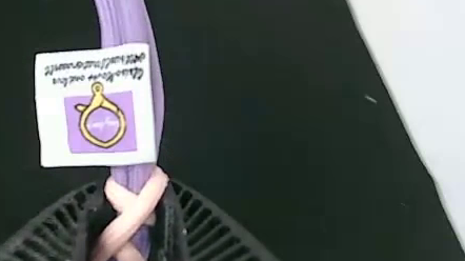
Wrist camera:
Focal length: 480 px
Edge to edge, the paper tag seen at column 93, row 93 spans 30 mm.
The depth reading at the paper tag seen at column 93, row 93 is 122 mm.
